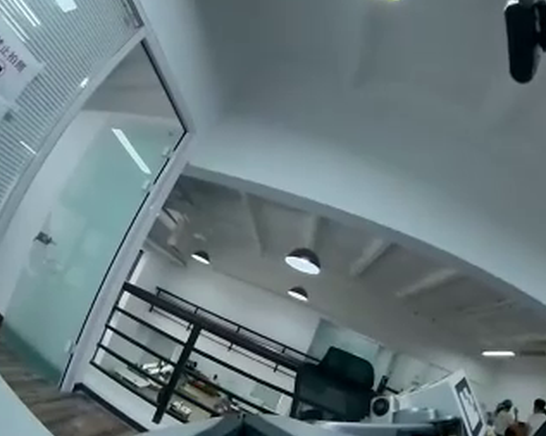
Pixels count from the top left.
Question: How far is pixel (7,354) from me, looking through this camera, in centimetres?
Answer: around 128.9cm

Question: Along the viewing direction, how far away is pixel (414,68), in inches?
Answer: around 89.0in

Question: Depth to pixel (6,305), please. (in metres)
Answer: around 1.546m

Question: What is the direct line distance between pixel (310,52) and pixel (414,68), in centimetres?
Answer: around 95.2cm

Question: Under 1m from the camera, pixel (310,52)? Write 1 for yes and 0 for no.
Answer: 0

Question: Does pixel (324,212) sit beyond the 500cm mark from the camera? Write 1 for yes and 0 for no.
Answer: 0

